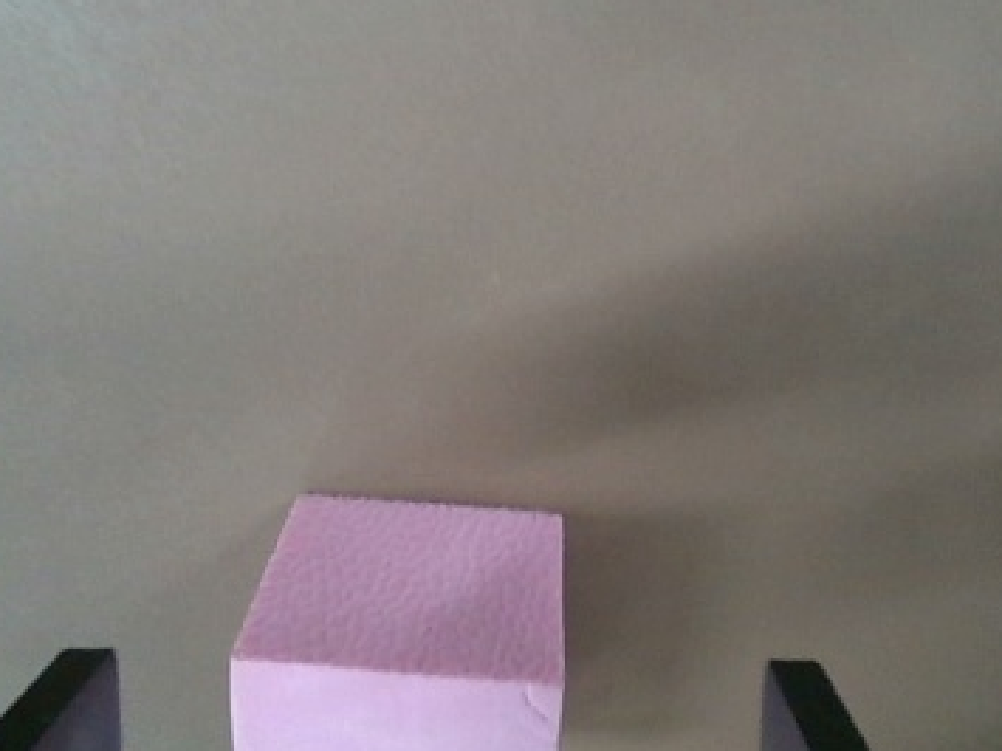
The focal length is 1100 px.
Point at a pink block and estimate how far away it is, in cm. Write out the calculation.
Location: (399, 656)
Edge pixels: (232, 699), (558, 725)
Span in the image = √((558 − 232)² + (725 − 699)²) = 327 px
Real span ≈ 6.0 cm
Distance = focal length × real span ÷ span in the image = 1100 × 6.0 ÷ 327 = 20.2 cm
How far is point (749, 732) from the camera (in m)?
0.266
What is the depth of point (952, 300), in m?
0.227
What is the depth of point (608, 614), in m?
0.255
